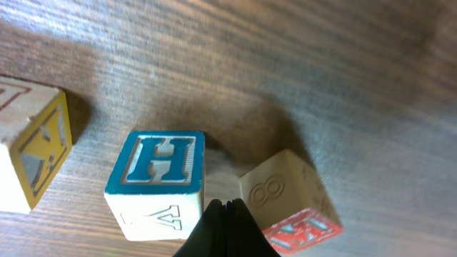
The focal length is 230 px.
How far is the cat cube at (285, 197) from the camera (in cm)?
9.6
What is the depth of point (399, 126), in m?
0.102
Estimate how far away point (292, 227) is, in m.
0.090
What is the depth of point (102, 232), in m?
0.144
